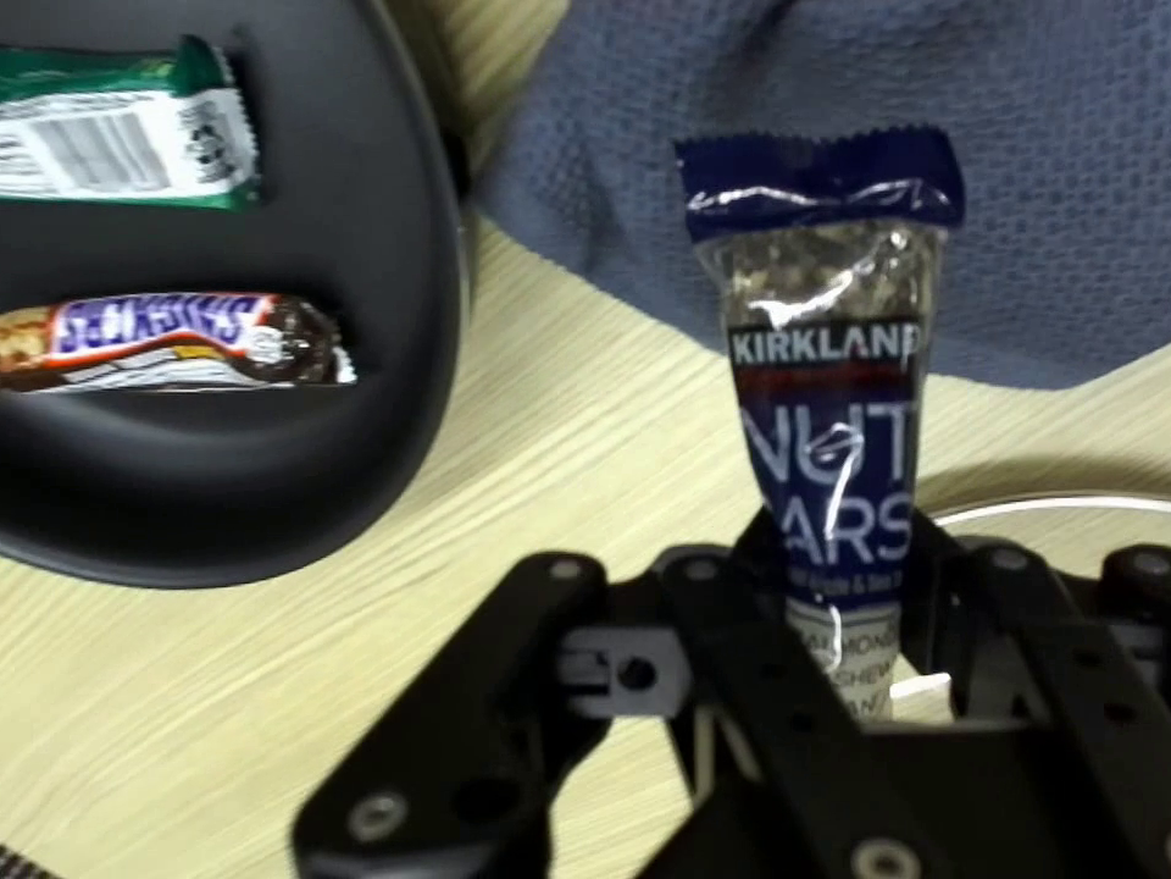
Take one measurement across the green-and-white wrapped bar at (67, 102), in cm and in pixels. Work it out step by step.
Physical size ~ 4.4 cm
Edges: (67, 50), (67, 200)
Size in the image = 200 - 50 = 150 px
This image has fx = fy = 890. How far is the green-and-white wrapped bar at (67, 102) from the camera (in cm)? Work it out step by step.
Distance = focal length * physical size / size in the image = 890 * 4.4 / 150 = 26.1 cm
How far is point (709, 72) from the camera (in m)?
0.213
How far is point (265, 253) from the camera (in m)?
0.314
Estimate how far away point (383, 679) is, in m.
0.432
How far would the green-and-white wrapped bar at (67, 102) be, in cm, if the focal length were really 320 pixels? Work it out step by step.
Distance = focal length * physical size / size in the image = 320 * 4.4 / 150 = 9.4 cm
